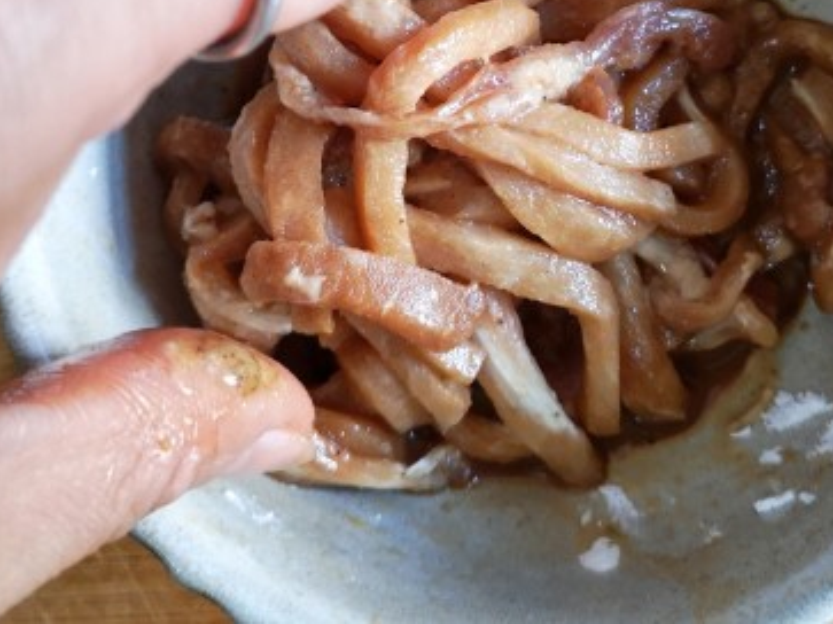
- What's the minimum gripper opening that fits around the glossy meat strip at [363, 290], in centimeters? Number only.
= 0.6
- Need depth of the glossy meat strip at [363, 290] from the camera. Answer in centimeters. Number only.
= 22.4
